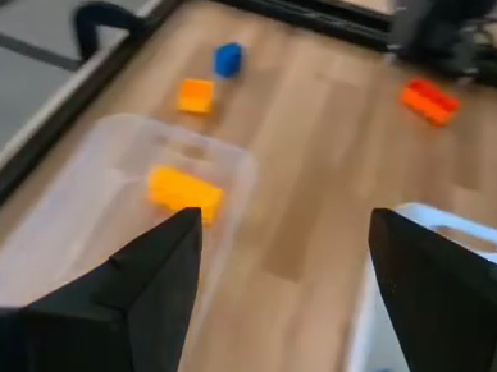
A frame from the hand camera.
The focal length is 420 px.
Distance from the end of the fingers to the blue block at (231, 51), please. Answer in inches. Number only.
16.9
